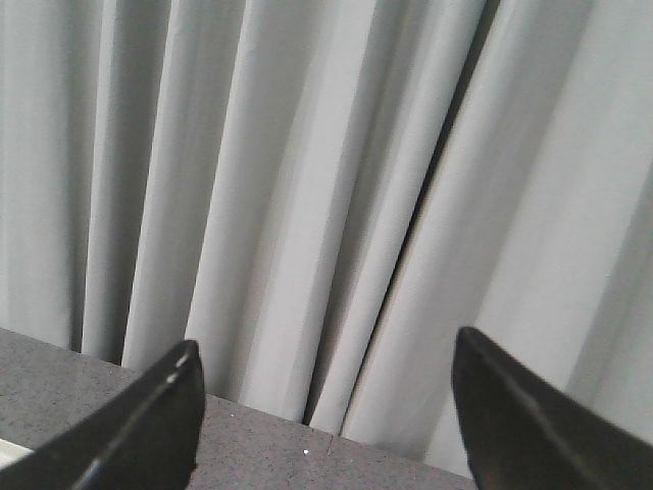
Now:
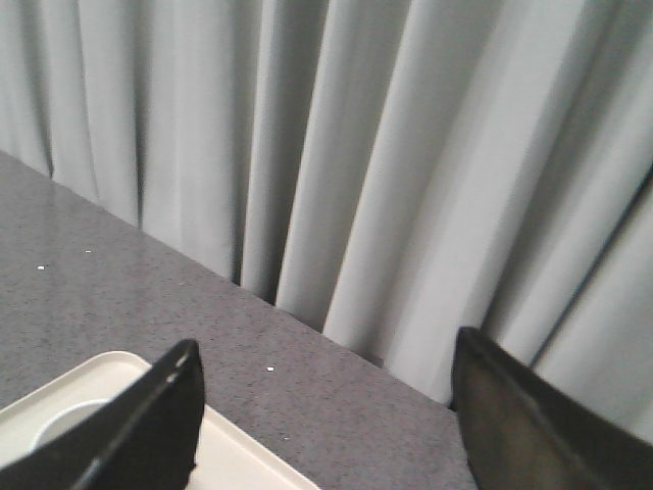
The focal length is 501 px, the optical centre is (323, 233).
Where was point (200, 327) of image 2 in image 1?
[39, 394]
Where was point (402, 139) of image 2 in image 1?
[235, 186]
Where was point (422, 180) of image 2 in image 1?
[256, 222]
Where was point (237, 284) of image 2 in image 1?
[77, 351]
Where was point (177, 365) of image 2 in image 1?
on the gripper
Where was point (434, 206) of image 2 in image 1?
[268, 244]
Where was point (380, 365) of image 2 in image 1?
[234, 406]
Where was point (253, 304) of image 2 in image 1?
[97, 367]
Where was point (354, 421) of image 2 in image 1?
[214, 452]
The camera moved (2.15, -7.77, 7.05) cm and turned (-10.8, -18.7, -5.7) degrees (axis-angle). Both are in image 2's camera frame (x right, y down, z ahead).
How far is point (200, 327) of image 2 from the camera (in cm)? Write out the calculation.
In image 1: (39, 394)
Lens distortion: small
Corrected for the turn = (39, 394) rotated by (10.8, 18.7, 5.7) degrees = (225, 265)
Disparity in y = 265 - 327 = -62 px
Pixels from centre = 265 - 233 = 32 px
Depth = (focal length · move down - pixels from centre · move ahead) / disparity = (501 · (-7.77) - 32 · 7.05) / (-62) = (-3892.77 - 225.6) / (-62) = -4118.37 / (-62) = 66.4 cm
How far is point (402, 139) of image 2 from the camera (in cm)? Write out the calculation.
In image 1: (235, 186)
Lens distortion: small
Corrected for the turn = (235, 186) rotated by (10.8, 18.7, 5.7) degrees = (410, 87)
Disparity in y = 87 - 139 = -52 px
Pixels from centre = 87 - 233 = -146 px
Depth = (focal length · move down - pixels from centre · move ahead) / disparity = (501 · (-7.77) - (-146) · 7.05) / (-52) = (-3892.77 - (-1029.3)) / (-52) = -2863.47 / (-52) = 55.1 cm
